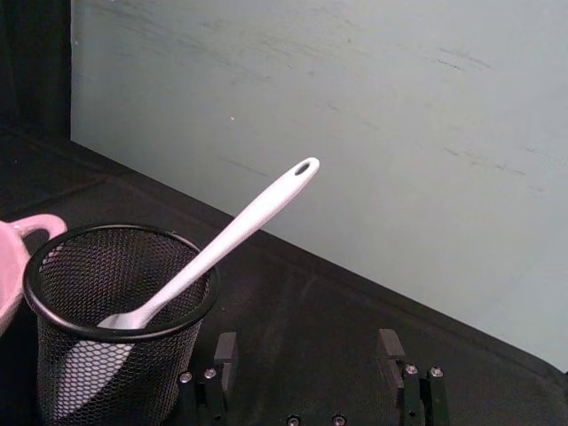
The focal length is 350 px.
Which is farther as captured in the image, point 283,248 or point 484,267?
point 484,267

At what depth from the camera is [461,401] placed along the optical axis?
0.315 m

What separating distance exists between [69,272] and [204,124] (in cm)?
58.9

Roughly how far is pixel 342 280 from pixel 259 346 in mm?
145

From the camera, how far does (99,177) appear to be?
0.439 m

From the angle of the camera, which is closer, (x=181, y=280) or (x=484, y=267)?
(x=181, y=280)

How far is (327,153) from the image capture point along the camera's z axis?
0.694 metres

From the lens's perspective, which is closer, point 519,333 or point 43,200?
point 43,200

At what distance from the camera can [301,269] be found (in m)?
0.406

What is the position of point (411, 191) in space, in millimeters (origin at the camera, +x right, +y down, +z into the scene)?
(246, -43, 671)

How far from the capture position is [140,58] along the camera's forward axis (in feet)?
2.436

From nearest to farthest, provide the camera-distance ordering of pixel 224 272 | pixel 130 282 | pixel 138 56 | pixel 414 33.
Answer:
1. pixel 130 282
2. pixel 224 272
3. pixel 414 33
4. pixel 138 56

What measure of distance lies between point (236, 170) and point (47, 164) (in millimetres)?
390

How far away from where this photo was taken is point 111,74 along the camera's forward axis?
0.779m

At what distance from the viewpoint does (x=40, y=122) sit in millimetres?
792

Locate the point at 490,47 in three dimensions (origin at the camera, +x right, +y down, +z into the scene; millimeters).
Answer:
(329, -265, 551)

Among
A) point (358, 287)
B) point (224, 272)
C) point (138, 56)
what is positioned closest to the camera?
point (224, 272)

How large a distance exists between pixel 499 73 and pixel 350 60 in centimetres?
24.2

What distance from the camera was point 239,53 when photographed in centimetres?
67.6

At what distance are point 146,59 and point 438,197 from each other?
0.661 m

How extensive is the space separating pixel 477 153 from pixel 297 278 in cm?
43.1

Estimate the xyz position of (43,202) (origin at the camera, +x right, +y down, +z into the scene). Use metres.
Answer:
(-0.257, -0.012, 0.370)

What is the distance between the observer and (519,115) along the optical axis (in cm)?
57.1
